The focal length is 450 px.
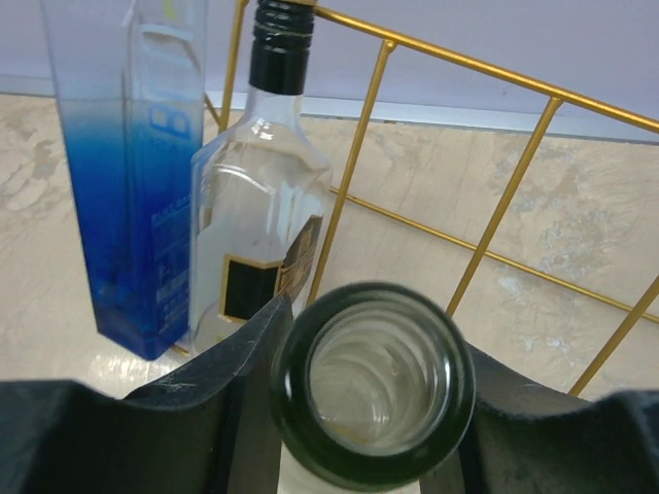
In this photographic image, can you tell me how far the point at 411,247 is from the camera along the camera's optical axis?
399mm

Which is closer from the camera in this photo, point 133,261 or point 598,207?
point 133,261

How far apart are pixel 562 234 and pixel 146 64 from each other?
34.8cm

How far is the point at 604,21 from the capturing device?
341mm

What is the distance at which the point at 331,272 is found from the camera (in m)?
0.399

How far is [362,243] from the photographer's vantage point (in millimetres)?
405

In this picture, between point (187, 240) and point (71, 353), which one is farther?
point (71, 353)

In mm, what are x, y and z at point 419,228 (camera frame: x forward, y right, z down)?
(396, 81, -16)

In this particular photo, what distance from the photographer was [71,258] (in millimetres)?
432

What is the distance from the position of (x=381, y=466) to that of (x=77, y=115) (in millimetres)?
259

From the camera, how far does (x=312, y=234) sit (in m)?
0.264

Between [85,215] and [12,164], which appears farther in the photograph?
[12,164]

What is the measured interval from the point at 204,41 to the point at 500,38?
0.849 feet

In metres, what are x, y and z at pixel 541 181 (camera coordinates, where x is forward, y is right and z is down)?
(0.405, 0.197, -0.061)

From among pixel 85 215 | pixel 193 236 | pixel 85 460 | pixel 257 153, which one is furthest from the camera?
pixel 85 215

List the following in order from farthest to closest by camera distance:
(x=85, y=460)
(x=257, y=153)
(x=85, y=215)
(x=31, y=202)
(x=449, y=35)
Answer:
(x=31, y=202), (x=449, y=35), (x=85, y=215), (x=257, y=153), (x=85, y=460)

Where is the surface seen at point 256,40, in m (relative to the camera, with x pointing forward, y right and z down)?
(0.220, -0.035, -0.100)

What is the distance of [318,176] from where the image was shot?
248 mm

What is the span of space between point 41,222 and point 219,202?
29.7 cm

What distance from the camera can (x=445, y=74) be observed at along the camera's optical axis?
0.426m

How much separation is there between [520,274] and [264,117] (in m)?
0.261

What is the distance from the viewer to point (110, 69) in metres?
0.226

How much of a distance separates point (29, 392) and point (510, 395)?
6.2 cm
